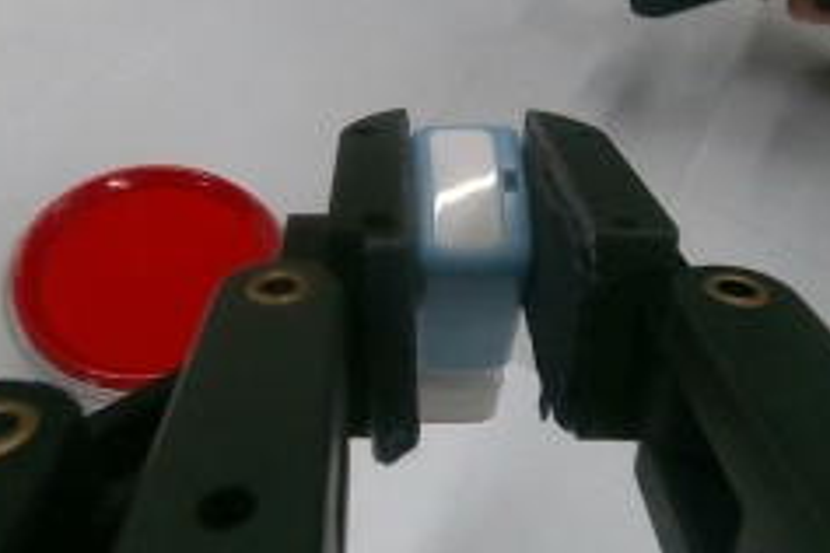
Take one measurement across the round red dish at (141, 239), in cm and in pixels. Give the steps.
Physical size ≈ 7.3 cm
Opposite edges: (49, 363), (207, 175)
Size in pixels = √((207 − 49)² + (363 − 175)²) = 246 px
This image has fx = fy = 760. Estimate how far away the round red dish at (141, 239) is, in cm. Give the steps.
Distance from the camera = focal length × physical size ÷ size in pixels = 760 × 7.3 ÷ 246 = 22.6 cm
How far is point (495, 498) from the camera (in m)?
0.210
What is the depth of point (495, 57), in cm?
32.3
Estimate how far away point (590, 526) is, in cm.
21.0
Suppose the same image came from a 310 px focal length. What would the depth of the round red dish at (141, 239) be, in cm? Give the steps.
Distance from the camera = focal length × physical size ÷ size in pixels = 310 × 7.3 ÷ 246 = 9.2 cm
